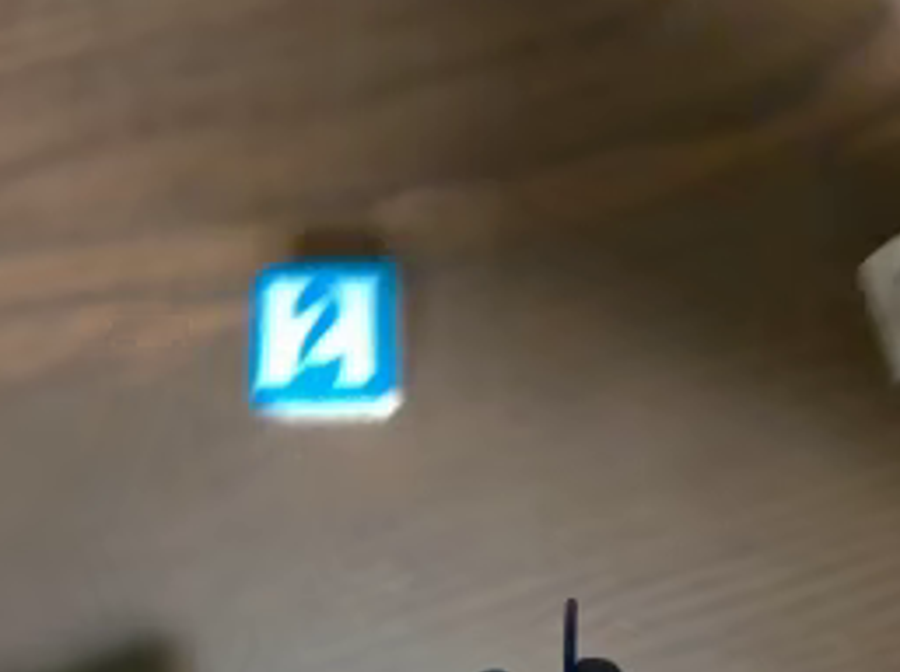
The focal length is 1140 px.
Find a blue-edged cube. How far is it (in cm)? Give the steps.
Position in the image: (330, 302)
Edge pixels: (325, 260), (325, 418)
Apparent size = 418 − 260 = 158 px
True size ≈ 3.4 cm
Distance = focal length × true size ÷ apparent size = 1140 × 3.4 ÷ 158 = 24.5 cm
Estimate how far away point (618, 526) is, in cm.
27.0
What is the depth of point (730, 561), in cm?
27.0
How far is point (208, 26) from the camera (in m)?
0.287
